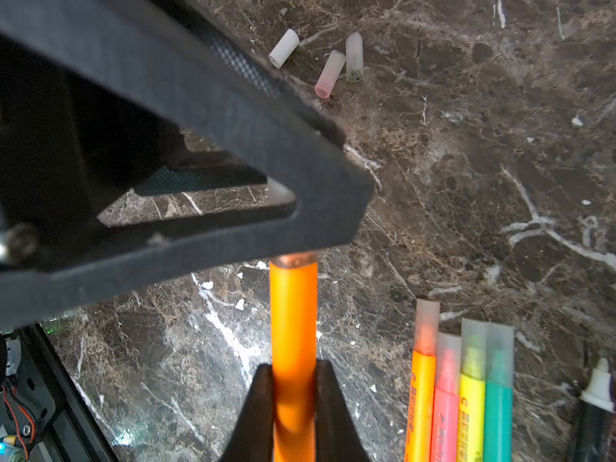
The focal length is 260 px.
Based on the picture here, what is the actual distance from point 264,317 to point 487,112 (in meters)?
0.244

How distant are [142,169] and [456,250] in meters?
0.212

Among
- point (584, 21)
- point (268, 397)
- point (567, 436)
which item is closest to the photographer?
point (268, 397)

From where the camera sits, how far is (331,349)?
215 mm

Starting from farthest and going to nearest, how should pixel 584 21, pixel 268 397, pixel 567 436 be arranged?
pixel 584 21, pixel 567 436, pixel 268 397

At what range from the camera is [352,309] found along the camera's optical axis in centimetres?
21.6

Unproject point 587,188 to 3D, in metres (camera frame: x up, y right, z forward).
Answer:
(0.028, 0.197, 0.194)

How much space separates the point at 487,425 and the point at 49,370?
16.43 inches

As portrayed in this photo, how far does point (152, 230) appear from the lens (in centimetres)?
5.7

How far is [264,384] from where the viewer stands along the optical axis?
0.080 meters

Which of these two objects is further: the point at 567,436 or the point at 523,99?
the point at 523,99

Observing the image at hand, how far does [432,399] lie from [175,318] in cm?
22.9

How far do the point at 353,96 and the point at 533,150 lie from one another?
0.146 meters

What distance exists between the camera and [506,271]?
0.197 meters

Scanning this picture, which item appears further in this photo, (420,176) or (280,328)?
(420,176)

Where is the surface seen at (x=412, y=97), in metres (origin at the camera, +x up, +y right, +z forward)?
(0.109, 0.090, 0.230)

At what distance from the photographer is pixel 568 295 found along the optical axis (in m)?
0.188

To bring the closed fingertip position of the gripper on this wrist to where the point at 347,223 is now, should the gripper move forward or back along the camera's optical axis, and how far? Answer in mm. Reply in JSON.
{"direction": "back", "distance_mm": 36}

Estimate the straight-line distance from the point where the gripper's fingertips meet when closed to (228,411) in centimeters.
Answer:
17.7

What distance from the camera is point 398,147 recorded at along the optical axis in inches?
8.91

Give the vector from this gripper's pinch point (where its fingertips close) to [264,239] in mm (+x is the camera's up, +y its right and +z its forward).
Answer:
(48, -5, -38)

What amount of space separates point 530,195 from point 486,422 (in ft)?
0.498

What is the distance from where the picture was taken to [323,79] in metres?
0.238

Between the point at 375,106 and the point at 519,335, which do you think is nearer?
the point at 519,335

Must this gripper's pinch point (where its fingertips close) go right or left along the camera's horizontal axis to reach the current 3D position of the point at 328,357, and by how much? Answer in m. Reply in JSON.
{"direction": "right", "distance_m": 0.021}

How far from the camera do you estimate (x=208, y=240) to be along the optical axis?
5.4 cm

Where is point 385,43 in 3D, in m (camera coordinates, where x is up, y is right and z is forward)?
(0.161, 0.071, 0.242)
